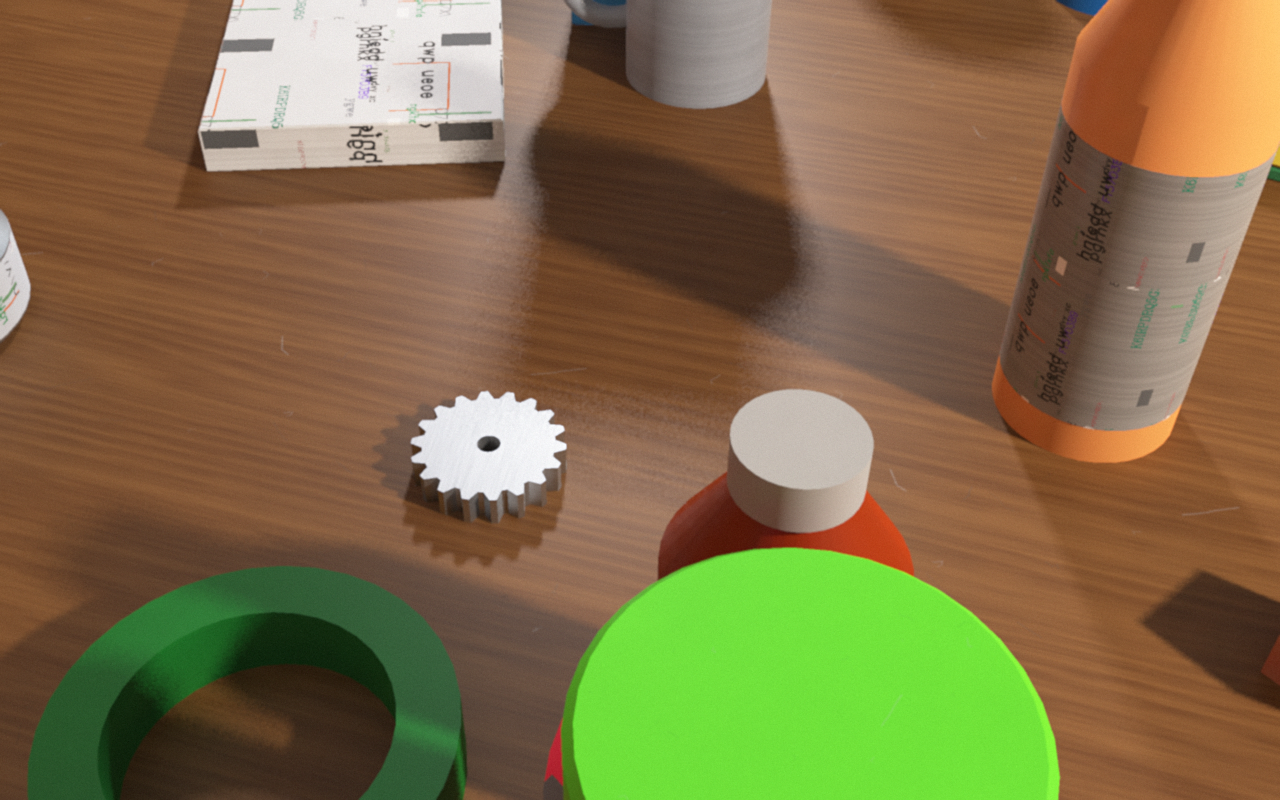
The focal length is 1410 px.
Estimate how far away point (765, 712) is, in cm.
23.0
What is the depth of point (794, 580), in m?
0.251
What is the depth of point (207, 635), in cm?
39.4
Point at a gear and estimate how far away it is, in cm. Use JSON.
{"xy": [489, 457], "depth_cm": 45.9}
